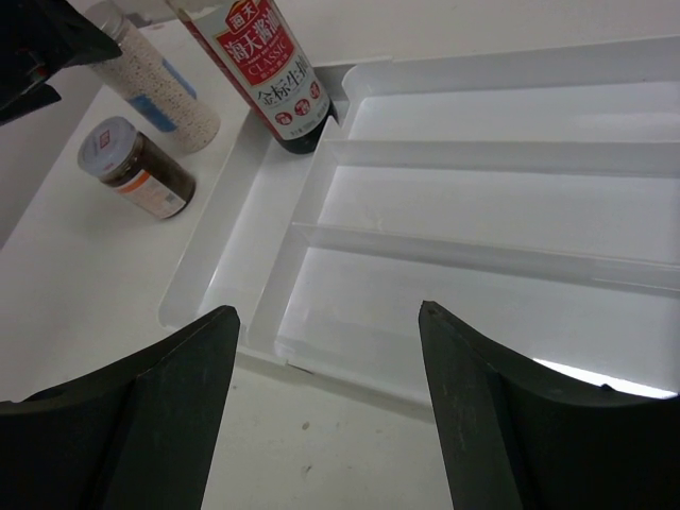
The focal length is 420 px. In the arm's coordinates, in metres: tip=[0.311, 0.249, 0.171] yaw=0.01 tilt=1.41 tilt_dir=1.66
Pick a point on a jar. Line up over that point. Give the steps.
Jar: at (117, 154)
Spot straight below the gripper: (427, 392)
Gap right in the picture ≈ -0.232 m
Gap up in the picture ≈ 0.208 m
Picture right, in the arm's axes = (cos(yaw), sin(yaw)) = (cos(0.01), sin(0.01)) = (1.000, 0.010)
Picture up, in the arm's axes = (-sin(yaw), cos(yaw)) = (-0.010, 1.000)
Move = gap right × picture right + gap up × picture up = -0.232 × (1.000, 0.010) + 0.208 × (-0.010, 1.000) = (-0.234, 0.206) m
New position = tip + move = (0.311, 0.249) + (-0.234, 0.206) = (0.077, 0.455) m
Length of the move = √((-0.234)² + 0.206²) = 0.312 m
Lined up before moving (within 0.02 m)? 0.312 ≥ 0.02, so no
